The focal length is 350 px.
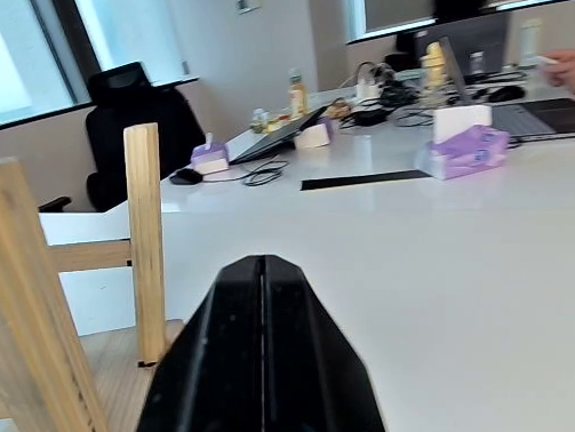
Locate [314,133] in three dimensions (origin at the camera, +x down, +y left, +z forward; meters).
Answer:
(-0.228, -0.075, 0.990)

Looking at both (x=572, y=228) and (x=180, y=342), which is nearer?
(x=180, y=342)

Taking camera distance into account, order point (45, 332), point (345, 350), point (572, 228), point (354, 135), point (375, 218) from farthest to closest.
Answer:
point (354, 135)
point (375, 218)
point (572, 228)
point (45, 332)
point (345, 350)

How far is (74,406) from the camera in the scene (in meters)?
0.135

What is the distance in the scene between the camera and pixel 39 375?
122 mm

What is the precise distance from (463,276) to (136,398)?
1.161 ft

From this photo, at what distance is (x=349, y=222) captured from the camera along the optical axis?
21.94 inches

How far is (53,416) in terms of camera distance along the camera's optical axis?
0.414 ft

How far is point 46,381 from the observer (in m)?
0.124

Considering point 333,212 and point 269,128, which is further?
point 269,128

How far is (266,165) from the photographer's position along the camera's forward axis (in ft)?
3.043

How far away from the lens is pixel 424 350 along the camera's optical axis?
0.308 metres

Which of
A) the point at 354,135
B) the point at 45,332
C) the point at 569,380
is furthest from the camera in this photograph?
the point at 354,135

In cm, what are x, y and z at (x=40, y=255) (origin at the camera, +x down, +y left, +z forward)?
(1.5, 9.3, 12.6)

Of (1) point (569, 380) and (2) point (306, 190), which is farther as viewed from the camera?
(2) point (306, 190)

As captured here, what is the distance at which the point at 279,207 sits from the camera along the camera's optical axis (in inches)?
26.17

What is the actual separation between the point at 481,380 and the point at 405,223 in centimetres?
27.7

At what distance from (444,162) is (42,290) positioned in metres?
0.640

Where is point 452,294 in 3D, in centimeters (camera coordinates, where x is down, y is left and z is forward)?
(8.3, -17.3, 36.9)

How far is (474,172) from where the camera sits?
0.645m

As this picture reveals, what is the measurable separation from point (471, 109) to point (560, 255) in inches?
13.45

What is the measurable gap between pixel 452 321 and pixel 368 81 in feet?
4.172
